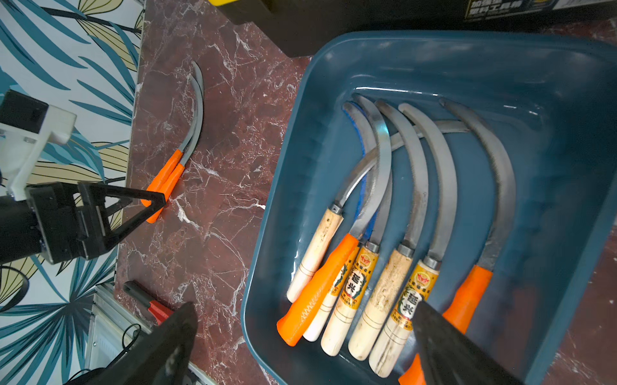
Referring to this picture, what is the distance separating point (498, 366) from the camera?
2.47 inches

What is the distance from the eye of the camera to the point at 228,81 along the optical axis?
38.4cm

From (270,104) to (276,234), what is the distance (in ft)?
0.630

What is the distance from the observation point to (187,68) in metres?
0.437

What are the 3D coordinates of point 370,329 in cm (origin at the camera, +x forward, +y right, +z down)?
(24.5, 7.6, 14.8)

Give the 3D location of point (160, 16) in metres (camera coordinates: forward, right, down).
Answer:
(0.483, -0.317, -0.361)

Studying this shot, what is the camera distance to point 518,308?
0.597 ft

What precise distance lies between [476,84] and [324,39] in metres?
0.170

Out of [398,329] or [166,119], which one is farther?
[166,119]

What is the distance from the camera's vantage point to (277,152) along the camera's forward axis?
33.5 cm

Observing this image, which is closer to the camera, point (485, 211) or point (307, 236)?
point (485, 211)

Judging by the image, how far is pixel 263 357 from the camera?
0.837 feet

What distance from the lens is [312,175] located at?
0.292 meters

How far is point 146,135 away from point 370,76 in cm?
50.0

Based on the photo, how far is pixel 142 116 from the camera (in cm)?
50.5

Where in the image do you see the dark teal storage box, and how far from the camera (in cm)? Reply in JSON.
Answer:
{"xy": [434, 53], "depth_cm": 19.0}

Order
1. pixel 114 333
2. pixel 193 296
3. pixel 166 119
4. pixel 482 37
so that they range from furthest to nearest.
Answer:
1. pixel 114 333
2. pixel 166 119
3. pixel 193 296
4. pixel 482 37
